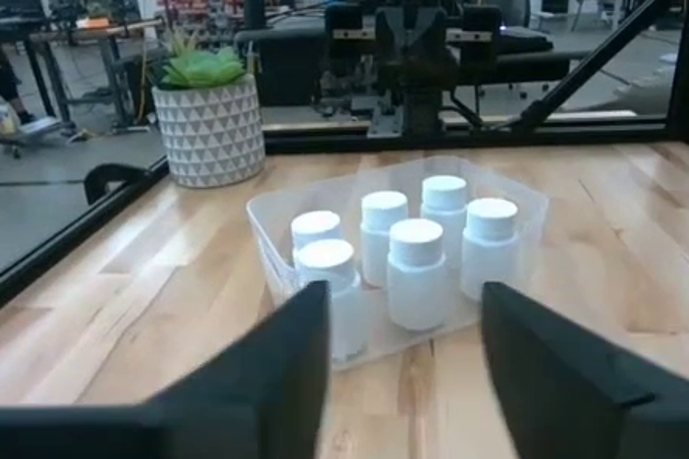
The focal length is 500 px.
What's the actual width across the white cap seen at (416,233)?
Roughly 3.4 cm.
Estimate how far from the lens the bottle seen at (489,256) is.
Depth: 35.0 cm.
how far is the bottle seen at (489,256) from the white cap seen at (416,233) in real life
Roughly 5.7 cm.
